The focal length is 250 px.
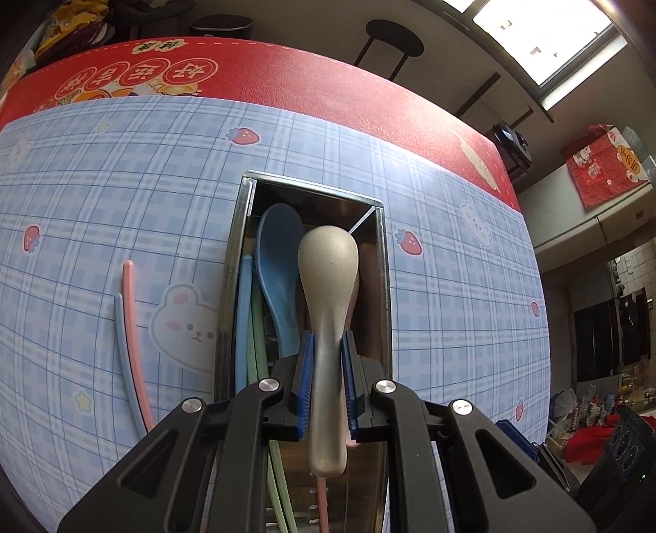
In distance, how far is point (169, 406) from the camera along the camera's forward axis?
0.116 meters

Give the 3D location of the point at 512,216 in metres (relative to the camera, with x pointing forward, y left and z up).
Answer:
(0.341, -0.323, 0.098)

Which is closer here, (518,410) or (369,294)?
(369,294)

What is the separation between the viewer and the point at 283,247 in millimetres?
160

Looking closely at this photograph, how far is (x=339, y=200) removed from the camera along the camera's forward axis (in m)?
0.162

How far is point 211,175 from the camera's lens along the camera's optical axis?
17.4cm

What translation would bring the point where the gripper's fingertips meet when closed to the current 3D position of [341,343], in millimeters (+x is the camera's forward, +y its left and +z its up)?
(-15, -8, 2)

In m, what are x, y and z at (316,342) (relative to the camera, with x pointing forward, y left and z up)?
(0.121, 0.005, -0.034)

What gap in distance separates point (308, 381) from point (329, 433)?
0.030 m

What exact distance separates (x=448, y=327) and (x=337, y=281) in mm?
139

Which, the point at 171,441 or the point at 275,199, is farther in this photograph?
the point at 275,199

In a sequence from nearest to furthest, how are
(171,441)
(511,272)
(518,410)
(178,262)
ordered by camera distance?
(171,441)
(178,262)
(518,410)
(511,272)

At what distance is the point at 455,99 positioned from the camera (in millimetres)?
926

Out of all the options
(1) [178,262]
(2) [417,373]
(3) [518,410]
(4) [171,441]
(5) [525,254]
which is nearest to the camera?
(4) [171,441]

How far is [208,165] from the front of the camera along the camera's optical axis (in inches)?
6.90

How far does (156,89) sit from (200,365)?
0.291 m

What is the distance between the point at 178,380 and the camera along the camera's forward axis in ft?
0.407

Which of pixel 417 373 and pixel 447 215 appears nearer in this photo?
pixel 417 373

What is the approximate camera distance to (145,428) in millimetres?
102

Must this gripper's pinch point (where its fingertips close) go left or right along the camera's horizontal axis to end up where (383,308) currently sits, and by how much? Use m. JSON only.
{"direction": "right", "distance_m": 0.034}

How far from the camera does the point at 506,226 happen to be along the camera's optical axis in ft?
1.047

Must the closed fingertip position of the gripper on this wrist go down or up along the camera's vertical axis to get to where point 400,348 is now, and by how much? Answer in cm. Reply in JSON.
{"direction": "down", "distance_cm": 2.4}

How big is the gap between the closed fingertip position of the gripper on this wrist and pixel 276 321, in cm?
3.0

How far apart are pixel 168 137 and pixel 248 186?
0.399ft

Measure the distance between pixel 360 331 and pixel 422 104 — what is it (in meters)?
0.418

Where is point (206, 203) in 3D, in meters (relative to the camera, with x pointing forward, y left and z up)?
(0.166, 0.088, 0.051)

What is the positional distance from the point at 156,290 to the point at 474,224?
338 millimetres
